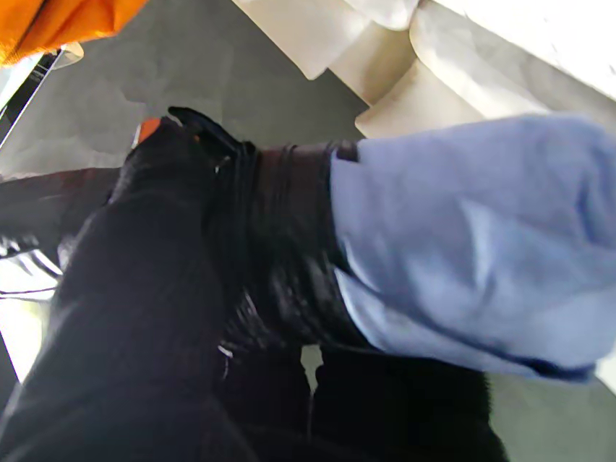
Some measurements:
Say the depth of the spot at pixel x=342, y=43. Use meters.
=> 0.751 m
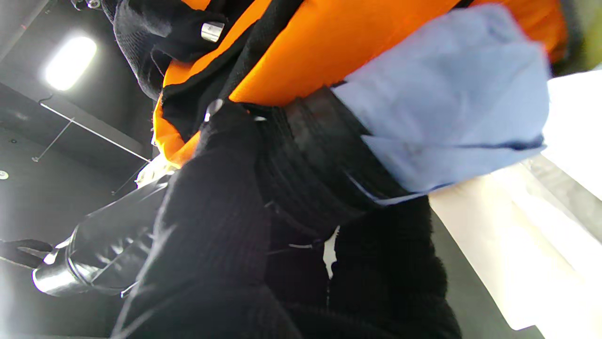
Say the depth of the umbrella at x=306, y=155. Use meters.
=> 0.083 m
